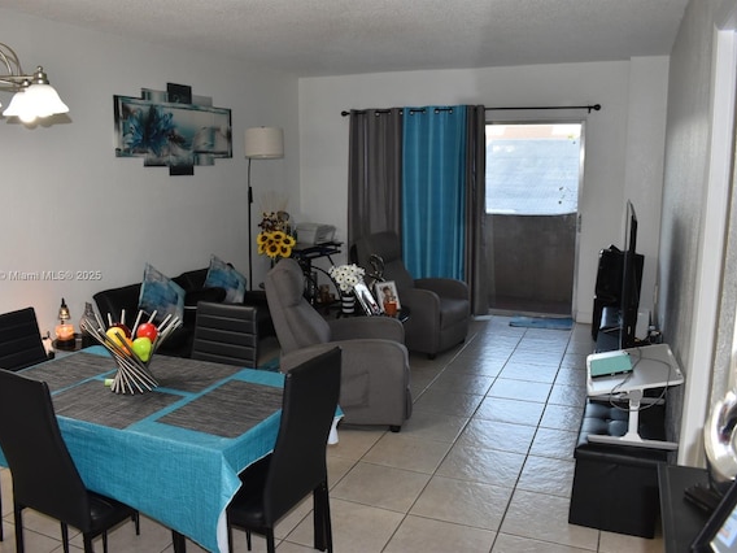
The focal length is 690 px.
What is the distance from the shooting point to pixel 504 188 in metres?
7.31

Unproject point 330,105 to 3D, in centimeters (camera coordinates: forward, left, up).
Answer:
(762, 43, 190)

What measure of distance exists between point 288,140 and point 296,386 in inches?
220

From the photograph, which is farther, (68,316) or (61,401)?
(68,316)

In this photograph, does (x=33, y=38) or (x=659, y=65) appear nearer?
(x=33, y=38)

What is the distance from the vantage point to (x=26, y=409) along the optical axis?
2325 millimetres

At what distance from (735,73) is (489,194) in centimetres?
479

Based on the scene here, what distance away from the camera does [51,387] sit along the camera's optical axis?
287cm

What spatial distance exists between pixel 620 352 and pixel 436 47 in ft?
11.2

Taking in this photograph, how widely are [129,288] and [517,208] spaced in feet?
13.6

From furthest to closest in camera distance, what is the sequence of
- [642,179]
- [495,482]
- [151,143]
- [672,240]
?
[642,179] → [151,143] → [672,240] → [495,482]

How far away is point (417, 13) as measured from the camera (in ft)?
14.4

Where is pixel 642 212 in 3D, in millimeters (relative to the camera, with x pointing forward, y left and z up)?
(6528, -2578, 604)

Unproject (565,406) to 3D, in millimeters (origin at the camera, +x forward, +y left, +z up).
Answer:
(4646, -1318, -875)

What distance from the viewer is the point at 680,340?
3261 mm

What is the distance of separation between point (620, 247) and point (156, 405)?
526cm

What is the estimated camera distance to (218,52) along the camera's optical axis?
19.5 feet

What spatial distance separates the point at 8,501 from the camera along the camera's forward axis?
3387 mm

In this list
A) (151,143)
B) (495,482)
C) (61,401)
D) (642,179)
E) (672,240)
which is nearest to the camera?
(61,401)

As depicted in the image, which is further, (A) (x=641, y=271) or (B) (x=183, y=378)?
(A) (x=641, y=271)

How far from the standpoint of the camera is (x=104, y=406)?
8.66ft

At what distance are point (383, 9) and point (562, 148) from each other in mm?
3253

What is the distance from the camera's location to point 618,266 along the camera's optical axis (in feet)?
19.6
